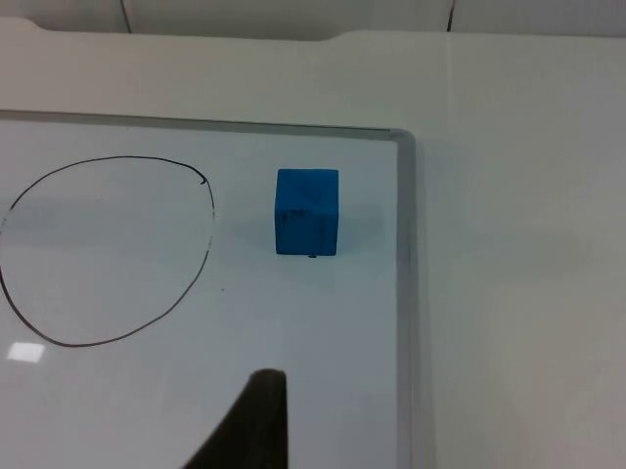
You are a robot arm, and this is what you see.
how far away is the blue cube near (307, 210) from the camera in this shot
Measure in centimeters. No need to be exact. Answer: 45
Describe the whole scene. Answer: A whiteboard with a grey frame lies on a pale surface, with a blue block resting on it near the top right corner of the board. A large, rough circle is drawn in black on the left side of the board. A dark, blurry part, likely of the gripper, pokes in from the bottom edge.
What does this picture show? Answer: A blue block sits on a whiteboard next to a hand-drawn black loop, with a dark gripper part at the bottom edge.
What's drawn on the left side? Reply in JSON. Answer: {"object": "black hand-drawn circle"}
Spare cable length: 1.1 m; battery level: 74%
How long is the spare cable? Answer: 1.1 m
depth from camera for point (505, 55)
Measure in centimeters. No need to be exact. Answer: 68
